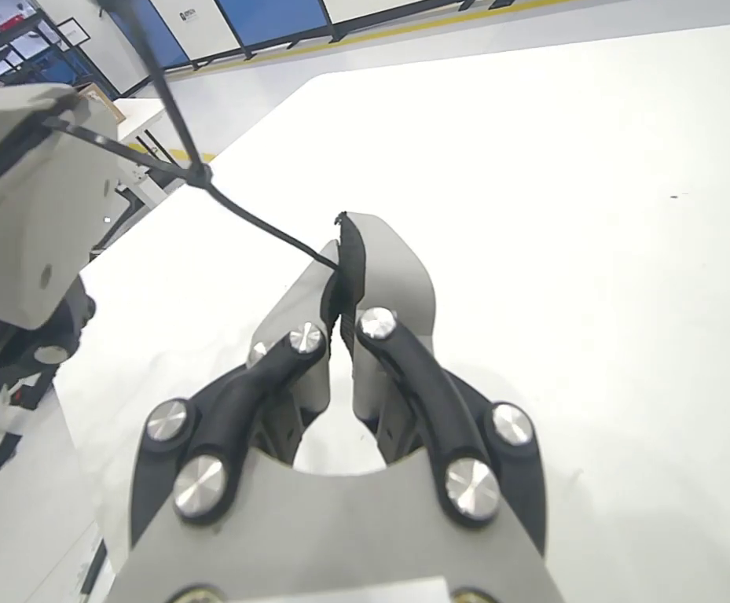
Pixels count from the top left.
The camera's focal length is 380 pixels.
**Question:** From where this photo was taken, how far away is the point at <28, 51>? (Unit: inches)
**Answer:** 111.4

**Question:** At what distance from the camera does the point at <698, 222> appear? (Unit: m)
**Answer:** 0.209

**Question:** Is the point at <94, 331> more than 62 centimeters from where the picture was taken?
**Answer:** no

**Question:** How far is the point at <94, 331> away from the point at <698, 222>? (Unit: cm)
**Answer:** 50.3

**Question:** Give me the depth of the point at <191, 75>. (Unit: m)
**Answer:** 3.368

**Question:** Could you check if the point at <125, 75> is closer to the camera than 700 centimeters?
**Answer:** yes

